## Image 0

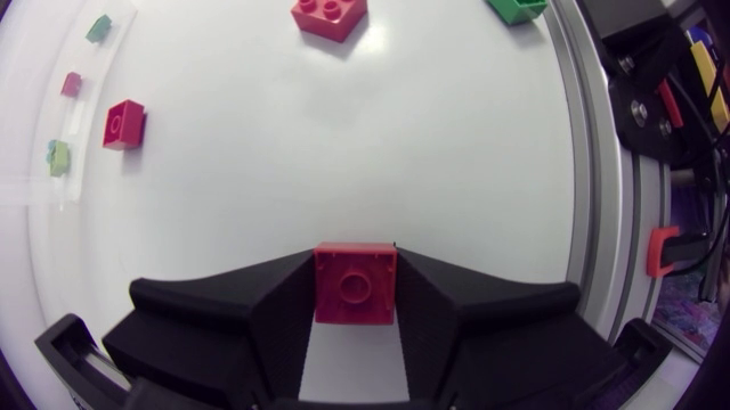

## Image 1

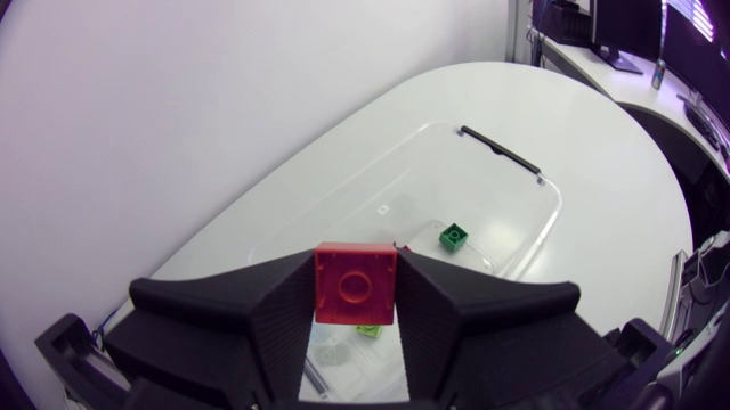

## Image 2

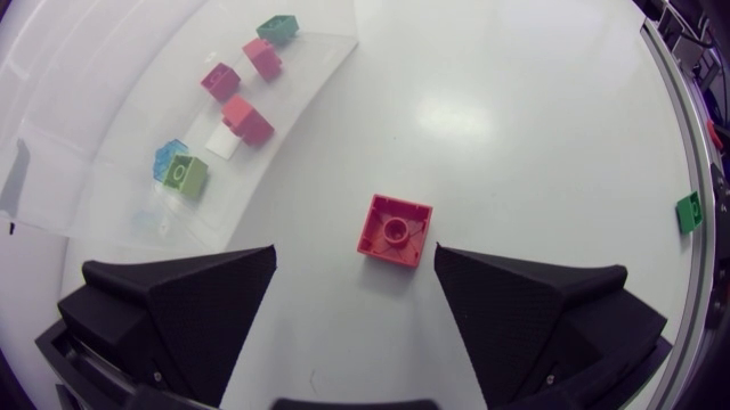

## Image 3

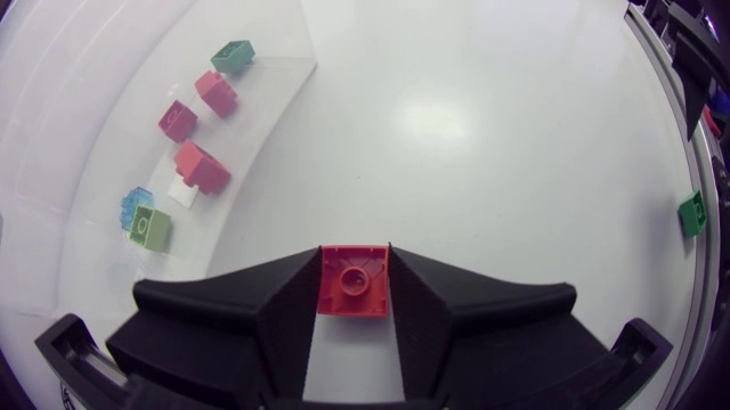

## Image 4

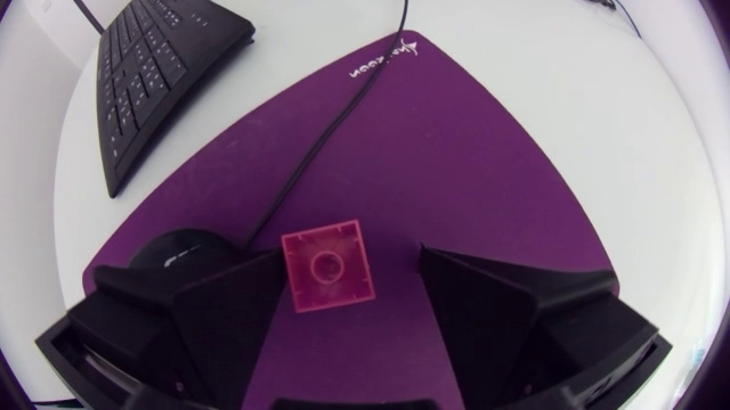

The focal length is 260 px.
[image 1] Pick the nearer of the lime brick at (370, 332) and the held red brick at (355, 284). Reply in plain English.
Should be the held red brick.
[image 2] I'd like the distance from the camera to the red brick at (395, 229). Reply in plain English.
132 mm, roughly.
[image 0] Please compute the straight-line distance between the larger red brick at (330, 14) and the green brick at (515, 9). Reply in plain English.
The distance is about 108 mm.
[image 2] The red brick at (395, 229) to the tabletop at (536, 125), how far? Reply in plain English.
Straight line: 129 mm.
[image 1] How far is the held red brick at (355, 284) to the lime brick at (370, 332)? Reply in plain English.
The distance is about 258 mm.
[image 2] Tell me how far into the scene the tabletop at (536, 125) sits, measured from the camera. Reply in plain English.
About 149 mm.
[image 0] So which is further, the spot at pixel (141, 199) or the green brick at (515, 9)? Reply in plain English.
The spot at pixel (141, 199), it's more distant.
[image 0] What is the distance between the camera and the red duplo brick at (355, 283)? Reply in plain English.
Roughly 99 mm from the viewpoint.
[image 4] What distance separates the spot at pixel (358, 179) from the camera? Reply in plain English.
I'd estimate 129 mm.
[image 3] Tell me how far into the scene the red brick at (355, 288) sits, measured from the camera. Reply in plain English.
The red brick at (355, 288) sits about 107 mm away.
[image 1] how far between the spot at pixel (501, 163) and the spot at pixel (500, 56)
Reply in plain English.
It's about 1308 mm.
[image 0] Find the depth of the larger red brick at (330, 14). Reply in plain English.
Approximately 111 mm.
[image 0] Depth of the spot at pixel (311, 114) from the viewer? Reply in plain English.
That's 129 mm.
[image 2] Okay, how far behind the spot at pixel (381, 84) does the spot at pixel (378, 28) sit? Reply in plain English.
The spot at pixel (378, 28) is 29 mm farther back.
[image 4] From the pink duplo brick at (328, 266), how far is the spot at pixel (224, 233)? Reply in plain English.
Somewhere around 64 mm.
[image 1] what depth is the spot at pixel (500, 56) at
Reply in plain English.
That's 1142 mm.
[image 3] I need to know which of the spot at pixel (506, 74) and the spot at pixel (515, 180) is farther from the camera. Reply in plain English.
The spot at pixel (506, 74) is the more distant one.
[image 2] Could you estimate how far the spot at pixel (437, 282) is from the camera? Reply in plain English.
The camera is 132 mm from the spot at pixel (437, 282).
